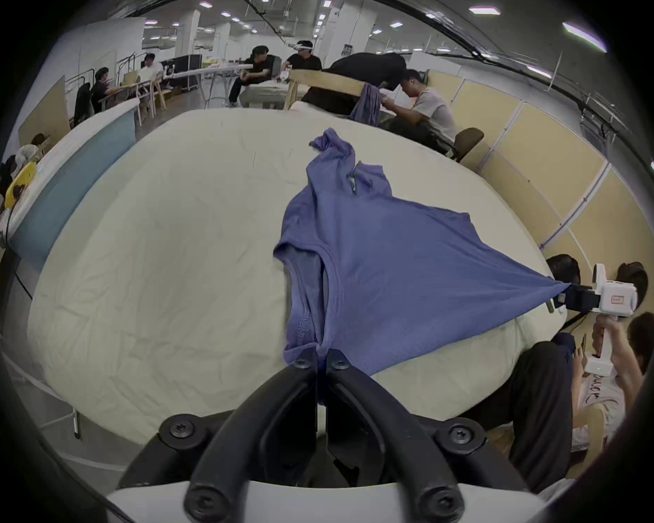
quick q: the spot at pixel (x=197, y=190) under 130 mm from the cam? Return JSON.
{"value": false}
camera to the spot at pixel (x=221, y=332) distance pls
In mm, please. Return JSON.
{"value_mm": 194}
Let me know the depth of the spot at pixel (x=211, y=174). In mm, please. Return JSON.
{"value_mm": 349}
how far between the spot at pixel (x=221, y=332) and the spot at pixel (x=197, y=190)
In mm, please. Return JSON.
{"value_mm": 278}
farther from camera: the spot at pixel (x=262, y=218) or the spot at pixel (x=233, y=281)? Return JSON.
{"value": "spot at pixel (x=262, y=218)"}
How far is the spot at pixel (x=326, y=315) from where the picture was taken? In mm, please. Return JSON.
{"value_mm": 211}
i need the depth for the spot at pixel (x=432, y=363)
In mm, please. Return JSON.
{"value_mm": 230}
